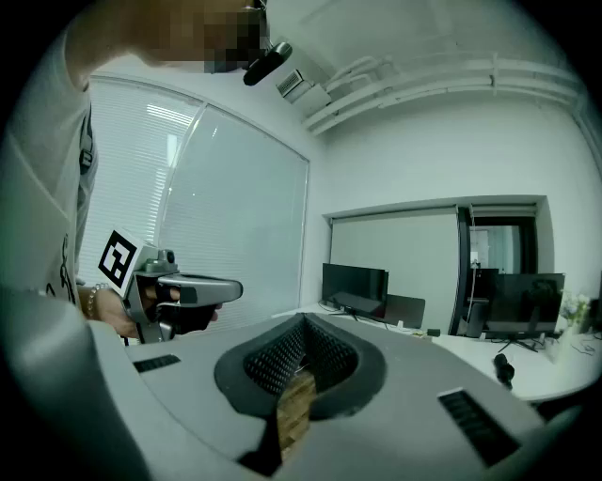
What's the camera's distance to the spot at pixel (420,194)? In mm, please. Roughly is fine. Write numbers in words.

nine hundred sixty-five millimetres

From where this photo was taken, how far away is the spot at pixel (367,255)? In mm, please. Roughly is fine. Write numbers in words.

one thousand four hundred eight millimetres

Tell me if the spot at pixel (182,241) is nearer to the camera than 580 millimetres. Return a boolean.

false

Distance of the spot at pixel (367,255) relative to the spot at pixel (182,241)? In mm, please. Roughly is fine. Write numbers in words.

one thousand six hundred six millimetres

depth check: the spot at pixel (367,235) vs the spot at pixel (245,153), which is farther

the spot at pixel (367,235)

